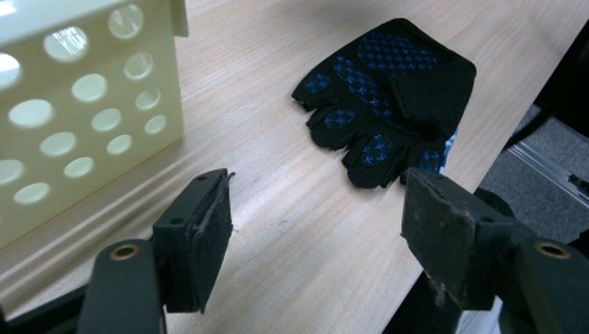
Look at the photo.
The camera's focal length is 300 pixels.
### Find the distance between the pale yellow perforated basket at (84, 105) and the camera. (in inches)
Roughly 3.4 in from the viewpoint.

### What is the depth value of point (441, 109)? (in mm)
172 mm from the camera.

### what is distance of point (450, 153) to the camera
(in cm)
It's about 17.3 cm away.

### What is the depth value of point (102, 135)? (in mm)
Roughly 101 mm from the viewpoint.

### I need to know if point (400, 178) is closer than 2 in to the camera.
no

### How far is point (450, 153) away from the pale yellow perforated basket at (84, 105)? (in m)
Roughly 0.174 m.

